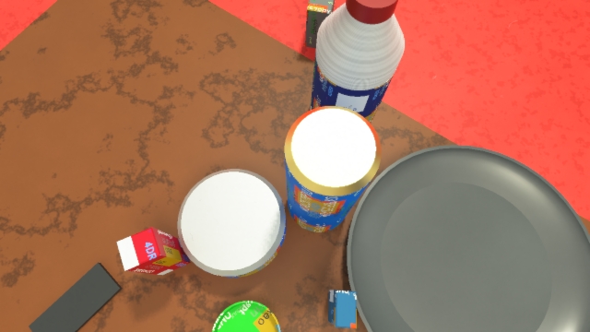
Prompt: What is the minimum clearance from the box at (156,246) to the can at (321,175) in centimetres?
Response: 9.3 cm.

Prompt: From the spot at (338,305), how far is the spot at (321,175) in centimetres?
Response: 10.5 cm.

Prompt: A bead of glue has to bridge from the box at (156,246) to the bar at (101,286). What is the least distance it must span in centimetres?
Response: 3.3 cm.

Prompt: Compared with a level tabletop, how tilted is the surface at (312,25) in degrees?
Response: 90 degrees.

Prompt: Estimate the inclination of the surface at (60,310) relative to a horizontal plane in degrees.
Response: 0 degrees.

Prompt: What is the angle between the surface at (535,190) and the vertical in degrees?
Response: 61 degrees.

